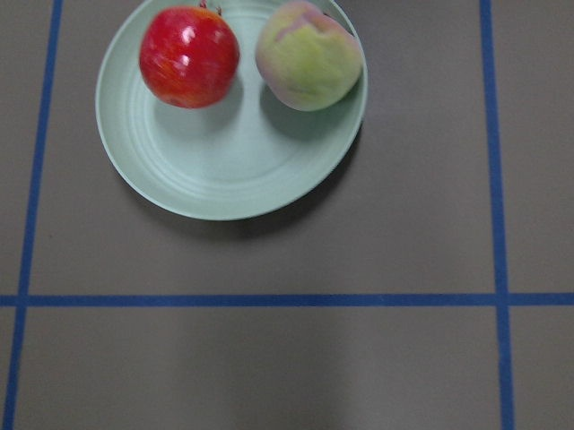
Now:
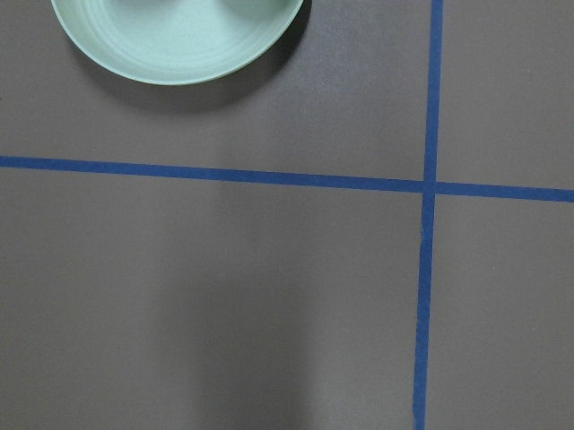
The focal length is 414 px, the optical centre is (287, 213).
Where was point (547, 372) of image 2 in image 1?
out of view
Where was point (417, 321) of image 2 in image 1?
out of view
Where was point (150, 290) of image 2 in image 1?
out of view
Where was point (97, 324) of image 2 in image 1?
out of view
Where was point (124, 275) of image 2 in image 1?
out of view
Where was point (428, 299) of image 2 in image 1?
out of view
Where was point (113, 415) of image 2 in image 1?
out of view
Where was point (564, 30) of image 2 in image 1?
out of view
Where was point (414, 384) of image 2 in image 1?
out of view
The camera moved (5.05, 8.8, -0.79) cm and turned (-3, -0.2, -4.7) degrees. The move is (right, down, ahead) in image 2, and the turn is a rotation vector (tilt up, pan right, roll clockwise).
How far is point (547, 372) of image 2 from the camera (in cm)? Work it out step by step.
Same point in image 1: out of view, so can't triangulate
Depth ≈ 32.7 cm
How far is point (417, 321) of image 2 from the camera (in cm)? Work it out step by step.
Same point in image 1: out of view, so can't triangulate
Depth ≈ 33.6 cm
